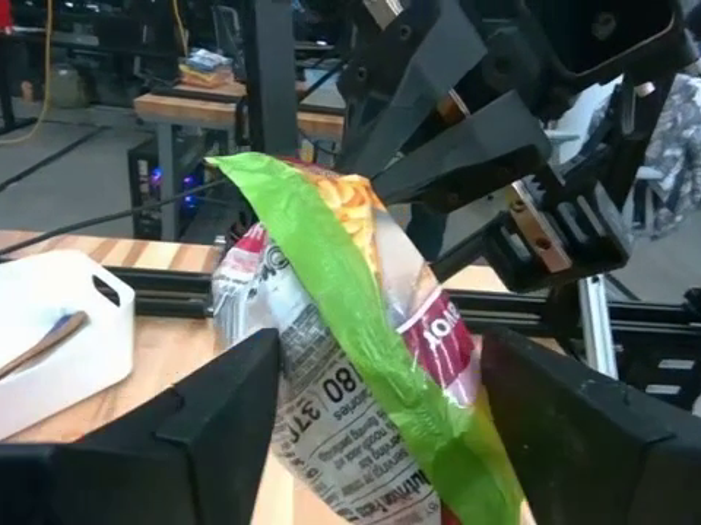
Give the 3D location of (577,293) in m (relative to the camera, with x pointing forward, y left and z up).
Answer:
(0.558, -0.267, -0.037)

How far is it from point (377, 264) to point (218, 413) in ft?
0.159

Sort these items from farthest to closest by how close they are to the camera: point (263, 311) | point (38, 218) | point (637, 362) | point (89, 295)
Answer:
1. point (38, 218)
2. point (637, 362)
3. point (89, 295)
4. point (263, 311)

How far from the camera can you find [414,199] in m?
0.187

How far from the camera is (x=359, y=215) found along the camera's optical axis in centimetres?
10.8

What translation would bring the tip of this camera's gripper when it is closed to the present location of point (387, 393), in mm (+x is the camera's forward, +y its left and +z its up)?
(-19, 2, -5)

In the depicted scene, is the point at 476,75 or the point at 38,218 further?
the point at 38,218

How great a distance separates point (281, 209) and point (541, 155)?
0.110 metres

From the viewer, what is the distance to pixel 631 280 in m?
2.648

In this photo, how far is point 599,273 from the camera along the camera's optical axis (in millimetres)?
197

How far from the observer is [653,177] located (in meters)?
2.010

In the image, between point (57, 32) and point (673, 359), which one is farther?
point (57, 32)

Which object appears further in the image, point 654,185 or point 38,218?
point 38,218

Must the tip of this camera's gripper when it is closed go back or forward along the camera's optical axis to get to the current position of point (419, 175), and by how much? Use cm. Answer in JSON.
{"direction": "forward", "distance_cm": 4.2}

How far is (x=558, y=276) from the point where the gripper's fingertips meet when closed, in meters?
0.129

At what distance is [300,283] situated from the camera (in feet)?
0.329

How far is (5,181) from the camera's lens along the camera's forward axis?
2.920m

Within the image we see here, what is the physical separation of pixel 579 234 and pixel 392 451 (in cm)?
14.2

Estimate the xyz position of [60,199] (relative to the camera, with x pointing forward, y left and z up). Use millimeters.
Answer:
(2797, 1738, 380)

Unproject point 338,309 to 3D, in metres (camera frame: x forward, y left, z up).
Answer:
(0.095, 0.003, -0.009)

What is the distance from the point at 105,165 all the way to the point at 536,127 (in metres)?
3.782

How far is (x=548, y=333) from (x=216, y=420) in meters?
0.591

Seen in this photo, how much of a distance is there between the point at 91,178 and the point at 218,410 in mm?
3570

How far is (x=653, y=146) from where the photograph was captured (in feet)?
6.818

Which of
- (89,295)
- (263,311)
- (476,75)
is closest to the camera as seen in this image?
(263,311)

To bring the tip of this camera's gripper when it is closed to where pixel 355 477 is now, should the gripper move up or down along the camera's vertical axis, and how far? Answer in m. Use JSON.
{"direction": "down", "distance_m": 0.025}

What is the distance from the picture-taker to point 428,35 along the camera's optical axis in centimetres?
15.7
